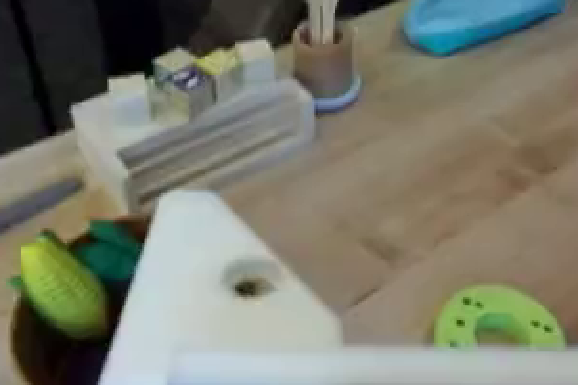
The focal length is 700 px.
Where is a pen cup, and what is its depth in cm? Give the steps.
Pixel: (324, 62)
Opposite edges: (293, 70), (352, 62)
Size in the image = √((352 − 293)² + (70 − 62)²) = 60 px
Actual size ≈ 5.8 cm
Depth = focal length × actual size / size in the image = 700 × 5.8 / 60 = 67.7 cm
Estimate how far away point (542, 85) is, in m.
0.74
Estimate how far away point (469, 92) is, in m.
0.73
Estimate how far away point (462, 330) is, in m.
0.48
